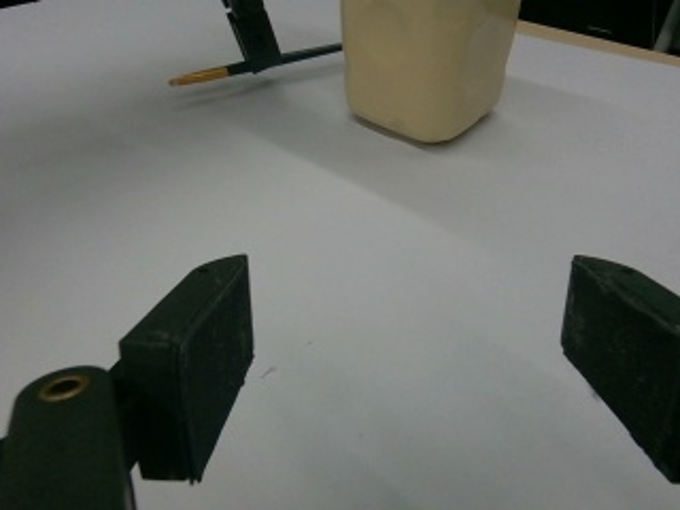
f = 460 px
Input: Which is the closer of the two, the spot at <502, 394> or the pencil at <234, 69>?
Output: The spot at <502, 394>, I think.
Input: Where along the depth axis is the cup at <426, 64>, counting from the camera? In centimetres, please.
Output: 23.5 cm, roughly.
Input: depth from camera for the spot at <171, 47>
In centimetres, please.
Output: Maybe 40.6 cm.
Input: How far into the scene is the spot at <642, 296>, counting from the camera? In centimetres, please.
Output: 7.6 cm.
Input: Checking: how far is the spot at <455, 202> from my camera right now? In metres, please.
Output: That's 0.237 m.
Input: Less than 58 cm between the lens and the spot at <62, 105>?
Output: Yes
